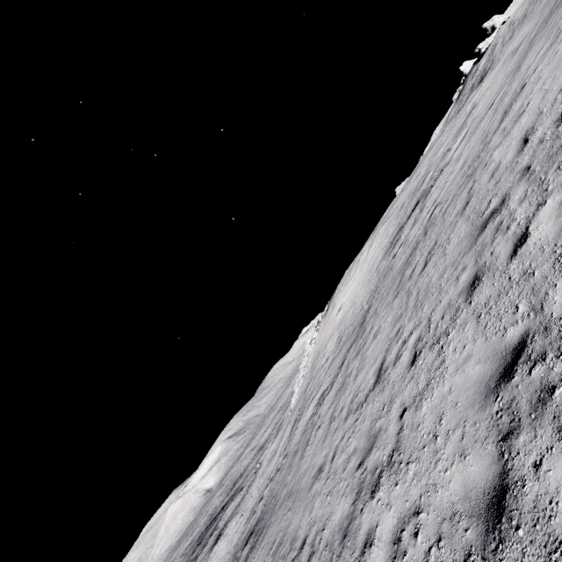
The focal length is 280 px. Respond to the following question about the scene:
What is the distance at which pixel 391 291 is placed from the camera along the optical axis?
41.3ft

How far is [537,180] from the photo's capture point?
544cm

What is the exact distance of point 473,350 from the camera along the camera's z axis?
15.6 feet

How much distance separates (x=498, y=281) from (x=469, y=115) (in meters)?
18.7

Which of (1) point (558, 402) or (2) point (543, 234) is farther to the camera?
(2) point (543, 234)

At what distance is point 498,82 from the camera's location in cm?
1491

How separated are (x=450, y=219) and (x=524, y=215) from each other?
459cm

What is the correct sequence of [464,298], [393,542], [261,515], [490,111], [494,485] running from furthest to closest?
[261,515] → [490,111] → [464,298] → [393,542] → [494,485]

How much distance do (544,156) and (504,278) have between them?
292 centimetres

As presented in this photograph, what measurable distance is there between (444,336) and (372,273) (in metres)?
13.5

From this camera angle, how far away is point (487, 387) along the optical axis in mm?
4027

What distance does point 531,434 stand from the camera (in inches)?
121

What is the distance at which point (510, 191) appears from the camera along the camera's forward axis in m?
6.31

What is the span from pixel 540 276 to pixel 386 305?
8.11 meters

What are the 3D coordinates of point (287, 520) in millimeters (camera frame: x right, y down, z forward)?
(246, 8941, 10500)

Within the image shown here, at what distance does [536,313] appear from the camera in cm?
382

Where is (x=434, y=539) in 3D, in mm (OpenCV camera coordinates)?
(1979, 3340, 3629)

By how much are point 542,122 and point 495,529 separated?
821 cm

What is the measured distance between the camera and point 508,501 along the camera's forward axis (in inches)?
116

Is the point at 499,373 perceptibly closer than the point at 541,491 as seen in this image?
No

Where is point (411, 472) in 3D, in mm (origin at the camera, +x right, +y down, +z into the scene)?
(2212, 3254, 4766)

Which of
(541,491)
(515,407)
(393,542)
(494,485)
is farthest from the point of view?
(393,542)

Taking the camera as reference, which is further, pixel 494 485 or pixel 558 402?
pixel 494 485
